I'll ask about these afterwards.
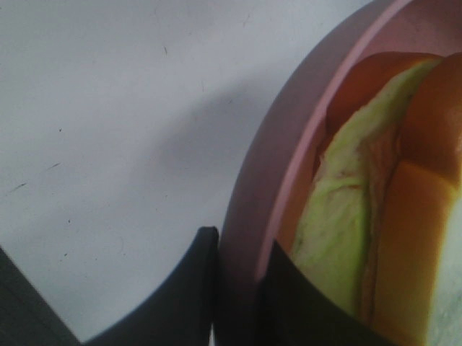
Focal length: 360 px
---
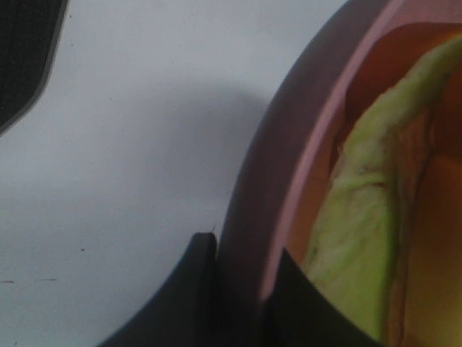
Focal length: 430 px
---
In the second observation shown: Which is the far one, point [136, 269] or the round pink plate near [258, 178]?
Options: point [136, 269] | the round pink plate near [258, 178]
point [136, 269]
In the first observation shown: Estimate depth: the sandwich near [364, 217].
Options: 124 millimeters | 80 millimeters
124 millimeters
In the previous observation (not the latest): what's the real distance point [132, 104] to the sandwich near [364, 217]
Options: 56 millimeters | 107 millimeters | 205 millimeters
205 millimeters
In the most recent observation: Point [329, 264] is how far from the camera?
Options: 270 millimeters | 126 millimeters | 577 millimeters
126 millimeters
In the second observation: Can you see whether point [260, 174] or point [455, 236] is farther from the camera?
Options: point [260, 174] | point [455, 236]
point [455, 236]
